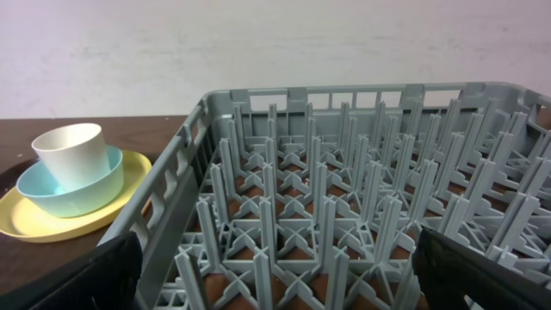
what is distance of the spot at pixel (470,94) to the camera Around 455 millimetres.
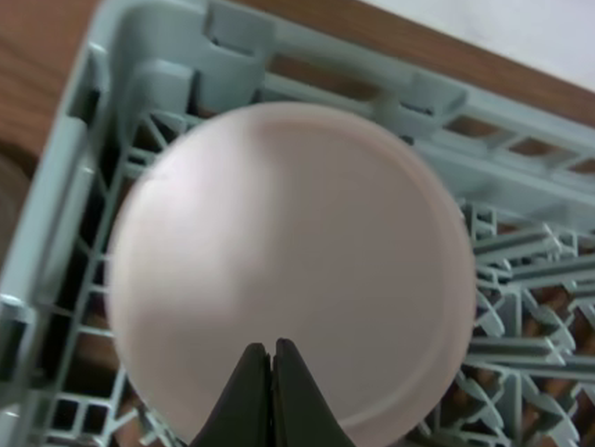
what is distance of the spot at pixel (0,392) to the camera Around 136 millimetres.
